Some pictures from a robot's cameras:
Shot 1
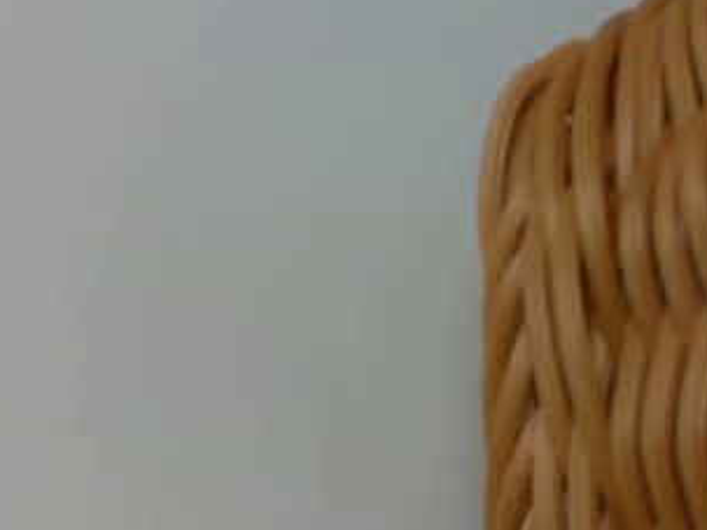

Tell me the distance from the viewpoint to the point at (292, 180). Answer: About 22.5 centimeters.
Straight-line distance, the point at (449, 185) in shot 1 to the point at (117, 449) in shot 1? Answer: About 7.8 centimeters.
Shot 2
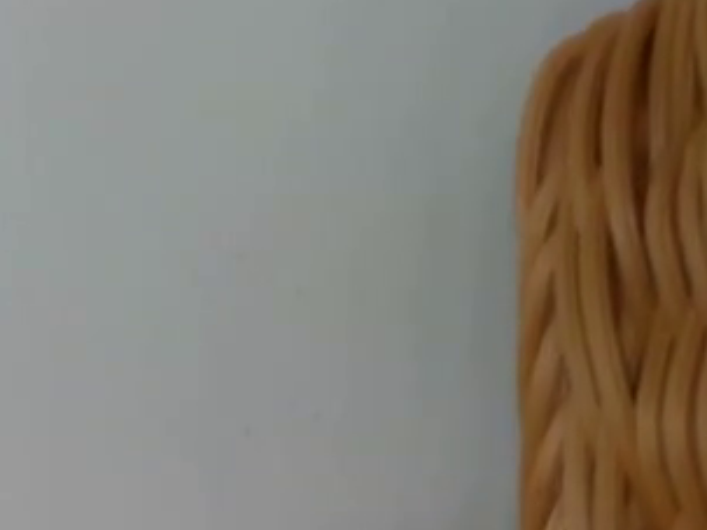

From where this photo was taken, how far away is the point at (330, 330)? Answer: About 17.5 centimeters.
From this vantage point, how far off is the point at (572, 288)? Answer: About 13.5 centimeters.
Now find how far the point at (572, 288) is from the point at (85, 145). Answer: About 5.7 centimeters.
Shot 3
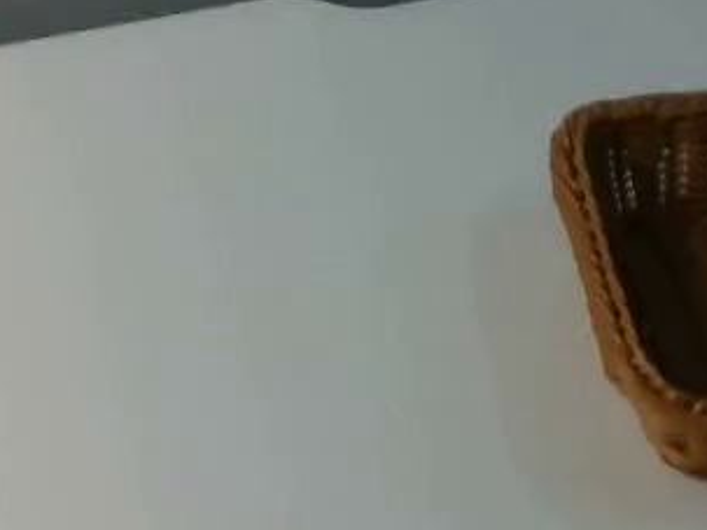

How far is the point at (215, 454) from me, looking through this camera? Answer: About 58.3 centimeters.
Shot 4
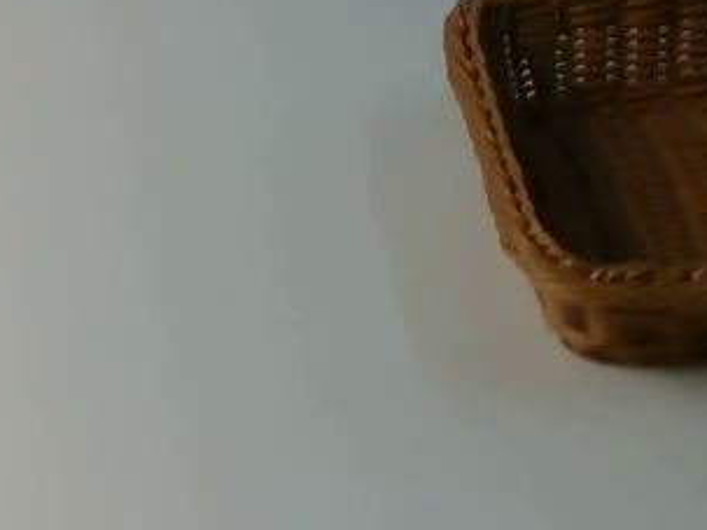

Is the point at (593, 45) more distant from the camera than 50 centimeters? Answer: Yes.
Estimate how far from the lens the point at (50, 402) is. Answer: About 55.0 centimeters.
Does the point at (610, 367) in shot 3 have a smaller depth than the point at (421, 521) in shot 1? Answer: No.
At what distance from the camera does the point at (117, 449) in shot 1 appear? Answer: About 19.8 centimeters.
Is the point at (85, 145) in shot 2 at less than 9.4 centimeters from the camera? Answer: No.
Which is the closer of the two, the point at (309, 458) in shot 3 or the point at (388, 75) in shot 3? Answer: The point at (309, 458) in shot 3.
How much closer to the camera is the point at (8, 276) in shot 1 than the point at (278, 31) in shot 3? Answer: 60.4 centimeters.
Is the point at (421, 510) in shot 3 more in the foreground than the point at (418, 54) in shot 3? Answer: Yes.
